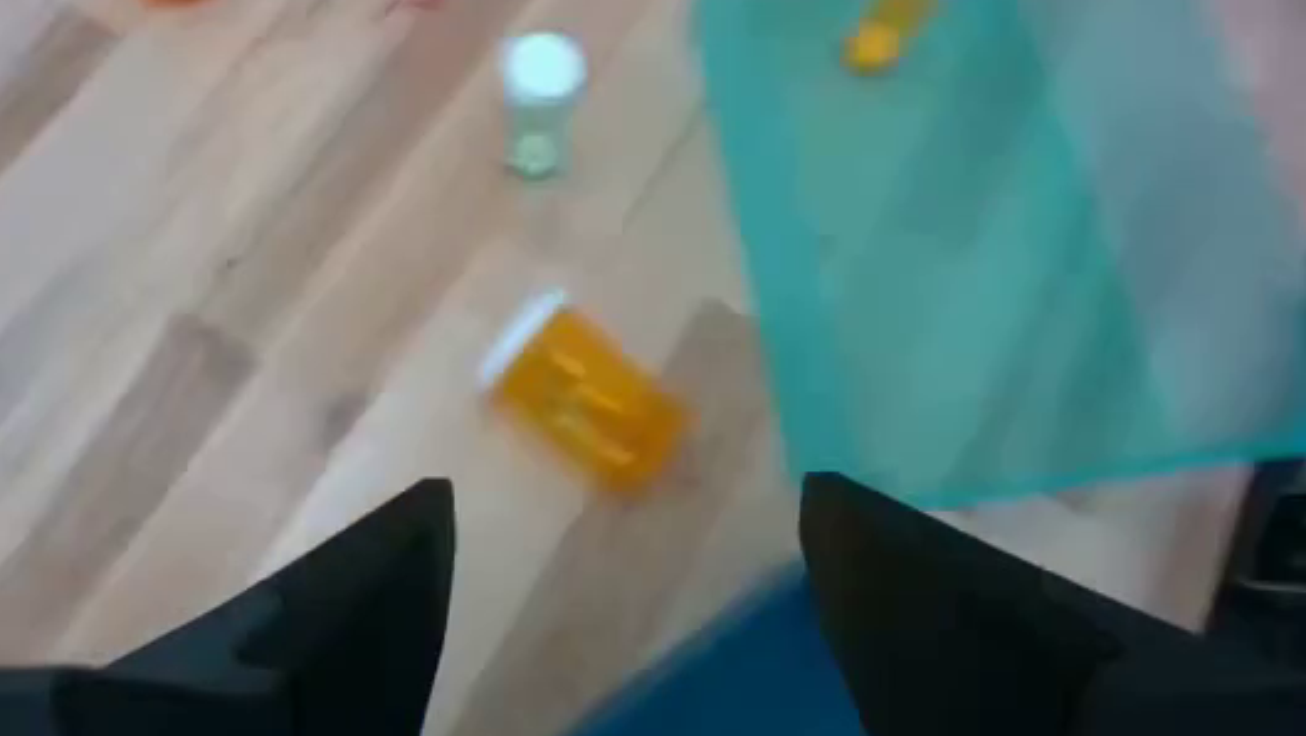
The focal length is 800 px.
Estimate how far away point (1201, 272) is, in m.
0.318
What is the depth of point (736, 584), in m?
0.303
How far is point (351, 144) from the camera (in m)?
0.334
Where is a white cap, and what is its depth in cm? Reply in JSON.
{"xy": [539, 62], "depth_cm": 28.0}
